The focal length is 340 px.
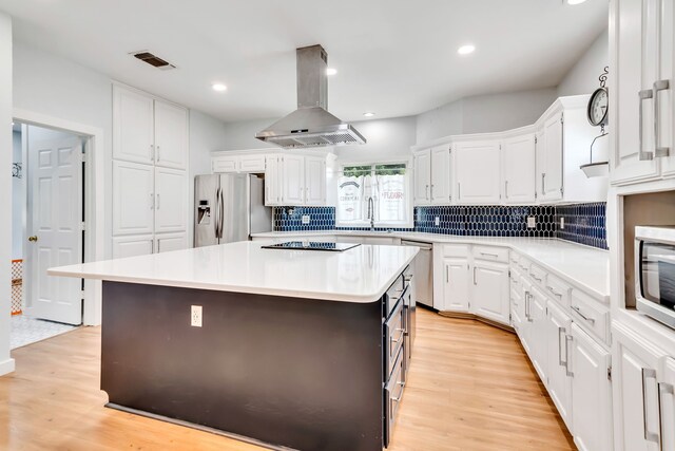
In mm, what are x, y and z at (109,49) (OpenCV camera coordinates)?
(-2093, -1615, 3105)

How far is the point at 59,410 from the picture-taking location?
2074mm

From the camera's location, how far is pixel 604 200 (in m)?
2.61

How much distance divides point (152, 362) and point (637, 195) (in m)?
2.49

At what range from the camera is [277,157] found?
506cm

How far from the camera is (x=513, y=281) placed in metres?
3.18

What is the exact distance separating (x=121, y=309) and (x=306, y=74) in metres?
2.35

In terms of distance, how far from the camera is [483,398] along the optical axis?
2.19 meters

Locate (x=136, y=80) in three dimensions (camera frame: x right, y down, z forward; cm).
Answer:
(-226, -163, 382)

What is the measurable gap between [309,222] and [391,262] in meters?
3.56

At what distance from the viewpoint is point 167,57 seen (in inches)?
129

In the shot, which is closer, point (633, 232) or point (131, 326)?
point (633, 232)

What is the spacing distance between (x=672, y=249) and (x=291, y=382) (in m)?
1.57

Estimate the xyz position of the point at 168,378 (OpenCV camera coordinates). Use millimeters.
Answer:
(-966, 873, 1934)

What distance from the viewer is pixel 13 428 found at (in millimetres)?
1906

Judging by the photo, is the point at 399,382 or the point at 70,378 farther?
the point at 70,378

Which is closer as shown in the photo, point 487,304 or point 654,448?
point 654,448

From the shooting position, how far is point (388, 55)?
10.5ft

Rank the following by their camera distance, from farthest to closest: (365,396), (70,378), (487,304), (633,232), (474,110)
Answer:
(474,110), (487,304), (70,378), (365,396), (633,232)

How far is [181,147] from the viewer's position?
4.70 metres

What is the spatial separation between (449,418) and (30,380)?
2.93 meters

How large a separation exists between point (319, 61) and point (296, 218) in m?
2.91

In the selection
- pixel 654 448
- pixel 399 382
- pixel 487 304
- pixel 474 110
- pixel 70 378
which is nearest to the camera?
pixel 654 448
